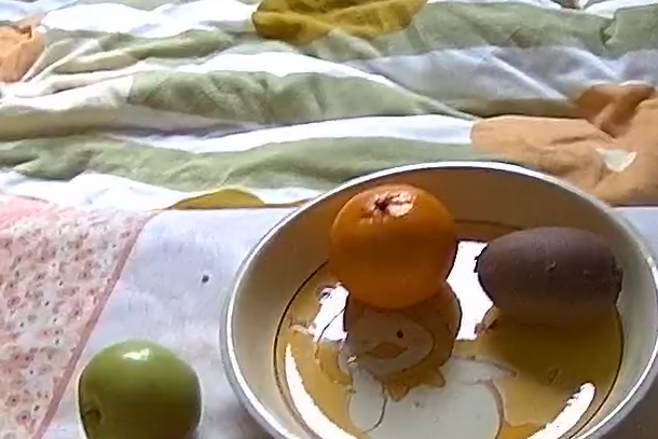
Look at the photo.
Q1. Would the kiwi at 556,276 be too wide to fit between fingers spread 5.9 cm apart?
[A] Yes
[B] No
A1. B

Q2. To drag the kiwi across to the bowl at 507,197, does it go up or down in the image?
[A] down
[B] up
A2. B

